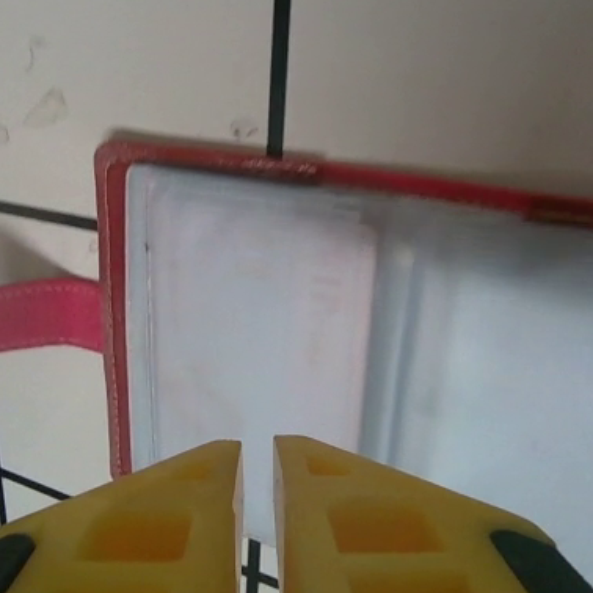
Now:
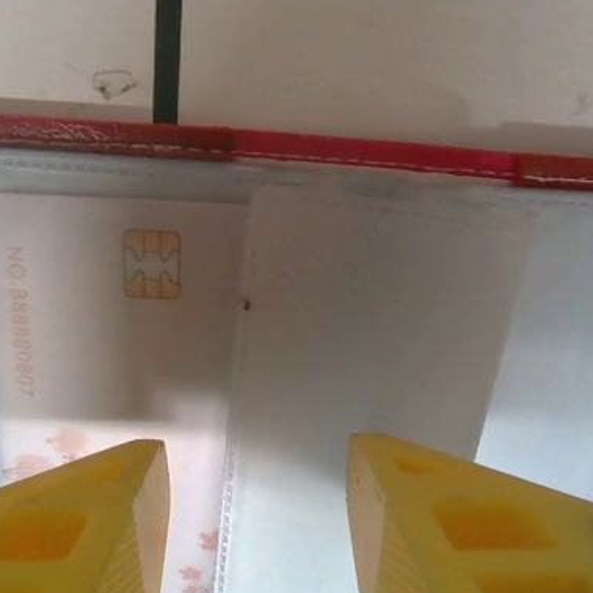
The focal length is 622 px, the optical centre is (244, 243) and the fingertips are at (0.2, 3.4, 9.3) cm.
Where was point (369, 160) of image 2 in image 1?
[414, 192]
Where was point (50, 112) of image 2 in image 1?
[202, 147]
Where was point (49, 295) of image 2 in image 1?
[192, 269]
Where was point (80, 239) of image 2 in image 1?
[213, 233]
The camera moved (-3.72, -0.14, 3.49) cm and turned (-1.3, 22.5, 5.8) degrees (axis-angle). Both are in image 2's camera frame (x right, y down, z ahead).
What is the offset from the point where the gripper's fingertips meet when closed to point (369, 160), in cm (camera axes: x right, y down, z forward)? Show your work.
Match in image 1: (414, 192)
Lens distortion: small
Corrected for the turn = (414, 192) rotated by (1.3, -22.5, -5.8) degrees = (159, 175)
Parallax in x = 159 − 369 = -210 px
Pixels from centre = 159 − 244 = -85 px
Depth = (focal length × move right − pixels from centre × move ahead) ÷ parallax = (622 × (-3.72) − (-85) × 3.49) ÷ (-210) = (-2313.84 − (-296.65)) ÷ (-210) = -2017.19 ÷ (-210) = 9.6 cm
Right of the camera = (x − centre x) × depth ÷ focal length = (369 − 244) × 9.6 ÷ 622 = 1.9 cm
Down from the camera = (y − centre y) × depth ÷ focal length = (160 − 243) × 9.6 ÷ 622 = -1.3 cm
Offset = (right, down, depth) − fingertips = (1.9, -1.3, 9.6) − (0.2, 3.4, 9.3) = (1.7, -4.7, 0.3) cm
If I closed now, would that point be between the fingertips? no
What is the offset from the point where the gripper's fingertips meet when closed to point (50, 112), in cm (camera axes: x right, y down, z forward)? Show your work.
Match in image 1: (202, 147)
Lens distortion: small
Corrected for the turn = (202, 147) rotated by (1.3, -22.5, -5.8) degrees = (-77, 139)
Parallax in x = -77 − 50 = -127 px
Pixels from centre = -77 − 244 = -321 px
Depth = (focal length × move right − pixels from centre × move ahead) ÷ parallax = (622 × (-3.72) − (-321) × 3.49) ÷ (-127) = (-2313.84 − (-1120.29)) ÷ (-127) = -1193.55 ÷ (-127) = 9.4 cm
Right of the camera = (x − centre x) × depth ÷ focal length = (50 − 244) × 9.4 ÷ 622 = -2.9 cm
Down from the camera = (y − centre y) × depth ÷ focal length = (112 − 243) × 9.4 ÷ 622 = -2.0 cm
Offset = (right, down, depth) − fingertips = (-2.9, -2.0, 9.4) − (0.2, 3.4, 9.3) = (-3.1, -5.4, 0.1) cm
If I closed now, would that point be between the fingertips? no
